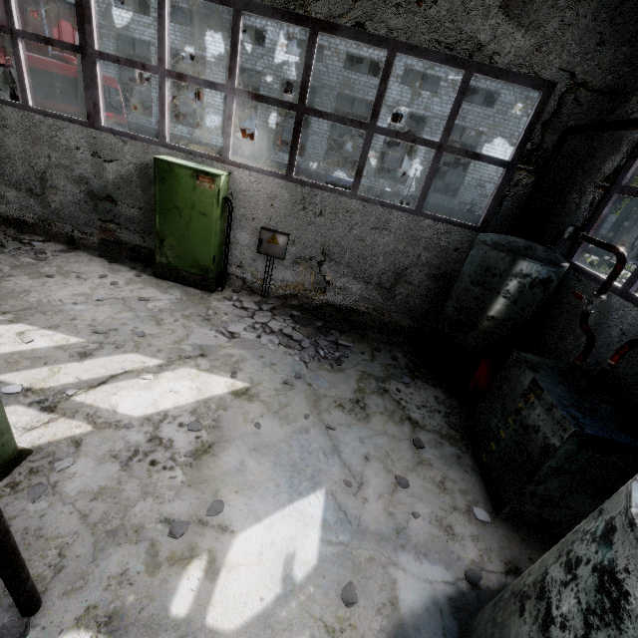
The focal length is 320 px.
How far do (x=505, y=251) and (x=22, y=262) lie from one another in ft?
29.4

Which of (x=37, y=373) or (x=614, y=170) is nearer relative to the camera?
(x=37, y=373)

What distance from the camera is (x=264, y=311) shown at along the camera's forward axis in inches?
271

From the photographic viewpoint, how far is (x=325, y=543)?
3244 mm

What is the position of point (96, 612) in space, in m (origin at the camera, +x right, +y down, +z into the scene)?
(-1.71, 2.26, 2.45)

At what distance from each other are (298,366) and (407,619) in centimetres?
351

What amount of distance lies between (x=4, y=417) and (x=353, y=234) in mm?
5826

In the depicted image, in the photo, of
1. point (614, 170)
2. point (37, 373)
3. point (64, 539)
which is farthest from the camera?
point (614, 170)

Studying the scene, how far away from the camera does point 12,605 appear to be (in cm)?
238

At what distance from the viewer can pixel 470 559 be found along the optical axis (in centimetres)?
344

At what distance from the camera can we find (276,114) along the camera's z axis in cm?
2617

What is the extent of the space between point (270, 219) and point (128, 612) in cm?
610

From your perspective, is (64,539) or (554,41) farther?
(554,41)

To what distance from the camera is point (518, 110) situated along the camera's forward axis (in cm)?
2411

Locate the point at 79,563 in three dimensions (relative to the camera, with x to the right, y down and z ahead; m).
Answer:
(-2.01, 2.05, 2.67)

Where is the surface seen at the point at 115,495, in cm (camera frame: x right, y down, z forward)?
(-203, 176, 318)

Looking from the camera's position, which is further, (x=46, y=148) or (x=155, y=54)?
(x=155, y=54)

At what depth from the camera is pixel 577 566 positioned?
1903 mm

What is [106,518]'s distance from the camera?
2.99m

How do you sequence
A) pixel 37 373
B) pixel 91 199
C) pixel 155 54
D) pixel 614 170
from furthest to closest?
pixel 155 54
pixel 91 199
pixel 614 170
pixel 37 373

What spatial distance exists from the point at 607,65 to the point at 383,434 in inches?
262

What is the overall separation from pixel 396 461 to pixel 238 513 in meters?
2.15

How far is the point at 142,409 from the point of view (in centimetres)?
411
